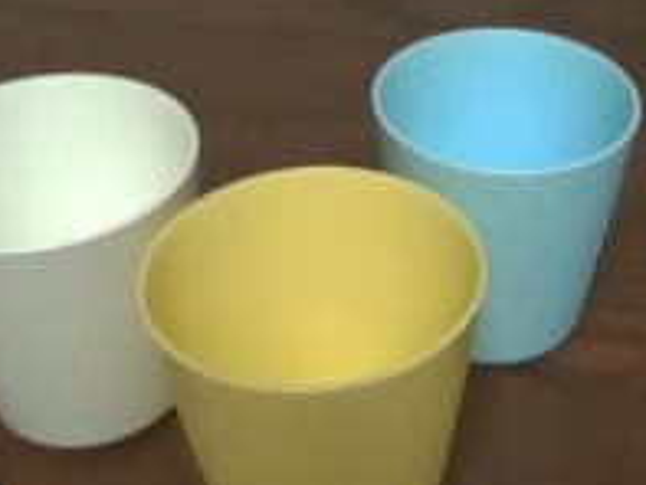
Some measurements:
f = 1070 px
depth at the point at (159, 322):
24.3 cm.
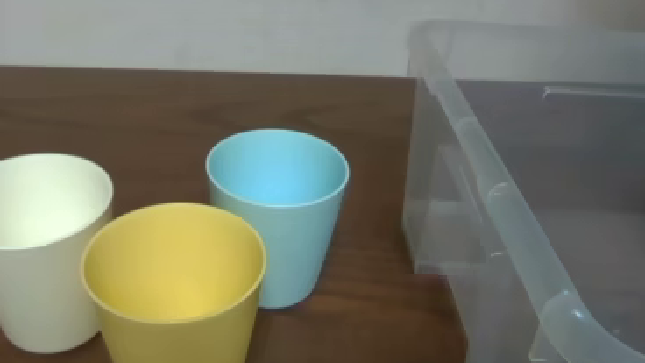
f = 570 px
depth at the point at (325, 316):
33.0 cm.
